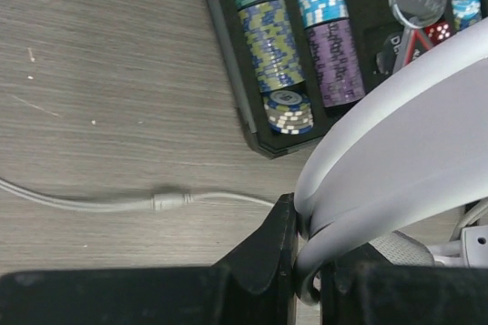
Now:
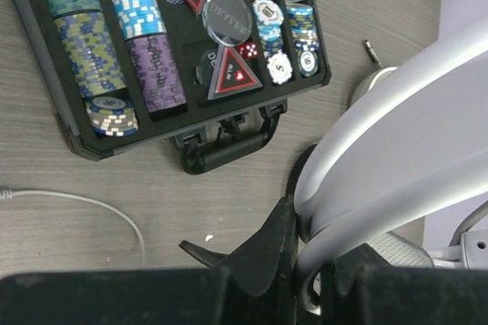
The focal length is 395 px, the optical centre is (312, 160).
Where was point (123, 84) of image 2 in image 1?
[301, 77]
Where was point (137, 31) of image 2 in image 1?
[318, 17]
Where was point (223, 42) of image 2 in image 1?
[410, 23]
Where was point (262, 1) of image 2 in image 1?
out of view
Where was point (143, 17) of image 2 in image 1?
[325, 1]
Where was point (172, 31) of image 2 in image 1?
[354, 14]
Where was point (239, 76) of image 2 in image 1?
hidden
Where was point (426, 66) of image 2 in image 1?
moved
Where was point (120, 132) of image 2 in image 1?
[295, 130]
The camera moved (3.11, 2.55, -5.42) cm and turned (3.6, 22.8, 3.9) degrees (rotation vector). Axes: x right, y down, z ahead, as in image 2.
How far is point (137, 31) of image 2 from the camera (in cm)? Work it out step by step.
Same point in image 1: (318, 17)
Lens distortion: small
Without the rotation = (318, 17) rotated by (-3.6, -22.8, -3.9) degrees = (145, 40)
Shift in y = 40 - 31 = 9 px, too small to triangulate
Depth by eye ≈ 35.5 cm
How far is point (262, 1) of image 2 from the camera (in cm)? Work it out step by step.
Same point in image 1: out of view, so can't triangulate
Depth by eye ≈ 47.1 cm
